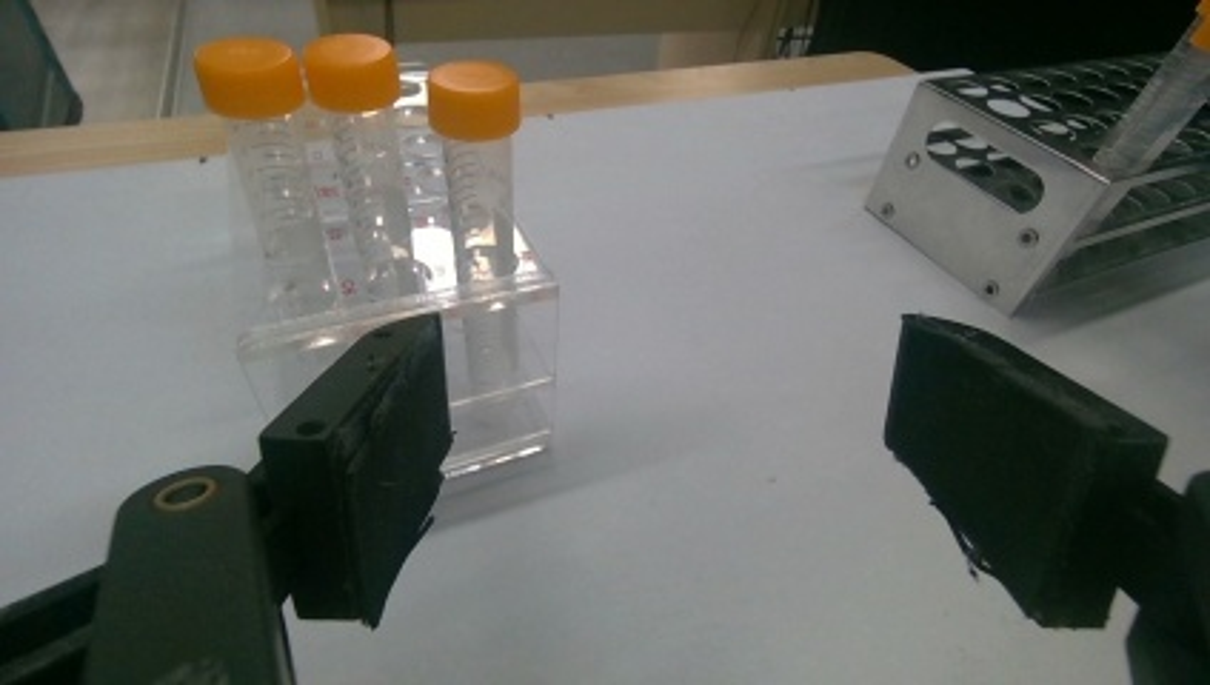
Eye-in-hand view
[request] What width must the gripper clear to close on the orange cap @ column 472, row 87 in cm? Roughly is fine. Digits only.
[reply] 2
